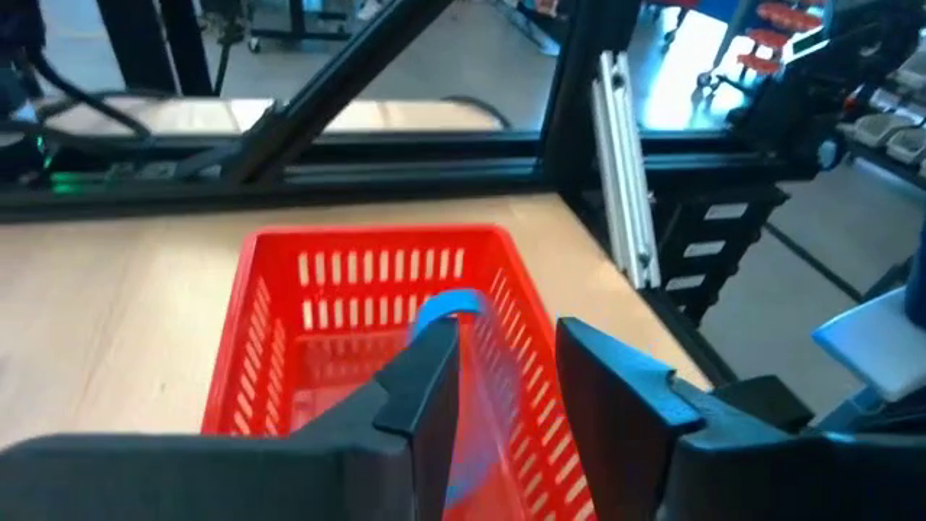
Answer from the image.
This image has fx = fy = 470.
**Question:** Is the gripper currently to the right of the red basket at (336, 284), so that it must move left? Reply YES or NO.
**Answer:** YES

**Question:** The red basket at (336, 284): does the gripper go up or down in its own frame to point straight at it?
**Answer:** down

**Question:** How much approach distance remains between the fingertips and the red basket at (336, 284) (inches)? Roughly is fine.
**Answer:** around 4 inches

